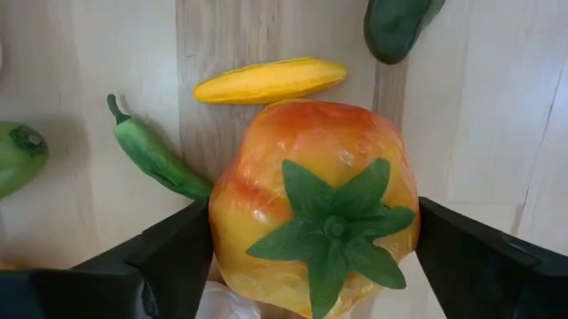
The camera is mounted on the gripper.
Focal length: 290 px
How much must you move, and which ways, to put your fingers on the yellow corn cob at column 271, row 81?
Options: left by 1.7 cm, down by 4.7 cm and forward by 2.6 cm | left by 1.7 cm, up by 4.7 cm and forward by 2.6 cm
left by 1.7 cm, up by 4.7 cm and forward by 2.6 cm

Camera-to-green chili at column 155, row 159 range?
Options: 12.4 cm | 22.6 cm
12.4 cm

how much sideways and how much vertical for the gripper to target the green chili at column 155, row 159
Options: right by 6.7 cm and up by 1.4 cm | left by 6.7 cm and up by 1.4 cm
left by 6.7 cm and up by 1.4 cm

